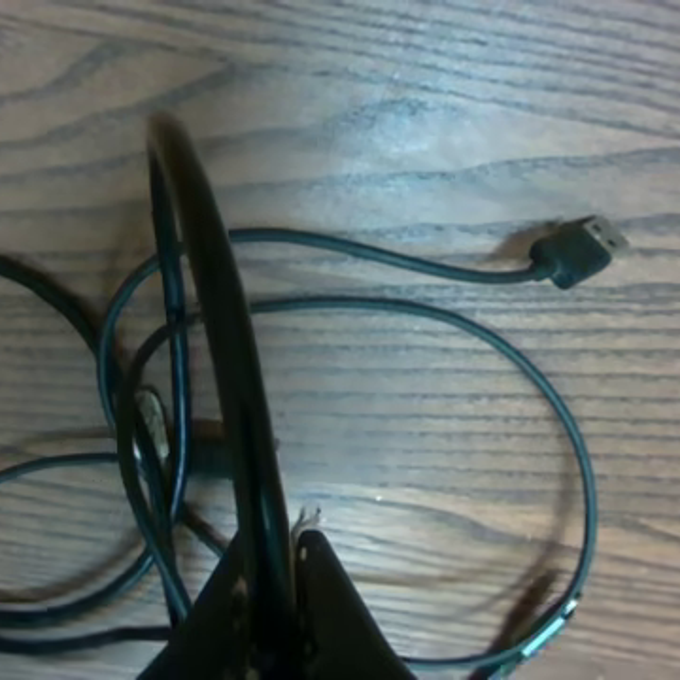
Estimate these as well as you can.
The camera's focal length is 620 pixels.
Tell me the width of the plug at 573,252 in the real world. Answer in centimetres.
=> About 2.4 cm, judging by the image.
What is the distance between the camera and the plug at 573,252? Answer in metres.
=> Roughly 0.178 m.
